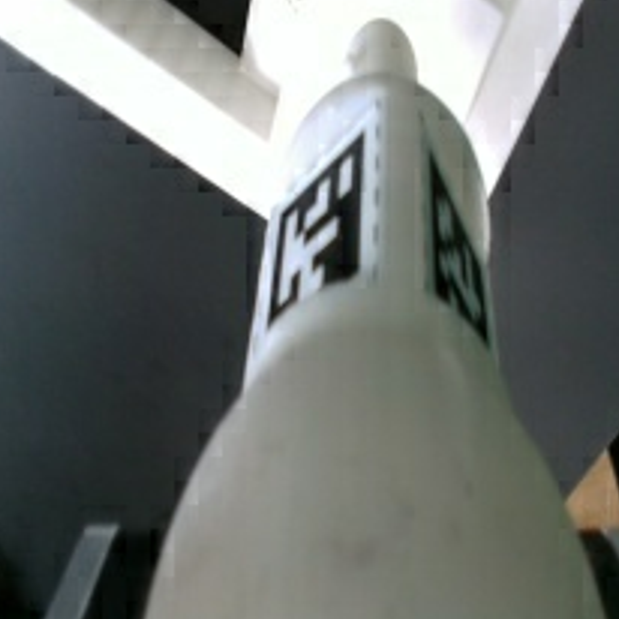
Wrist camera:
the spot at (x=100, y=202) observed depth (inches)	10
the spot at (x=509, y=286) observed depth (inches)	10
the spot at (x=497, y=220) observed depth (inches)	9
the spot at (x=539, y=154) observed depth (inches)	9
the spot at (x=70, y=55) observed depth (inches)	7
the spot at (x=166, y=82) observed depth (inches)	7
